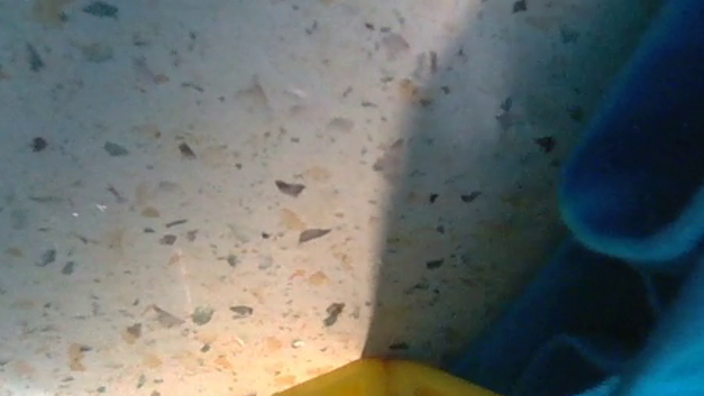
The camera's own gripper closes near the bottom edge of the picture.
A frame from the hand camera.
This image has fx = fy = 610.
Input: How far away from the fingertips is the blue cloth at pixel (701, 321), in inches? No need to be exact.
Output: 2 in
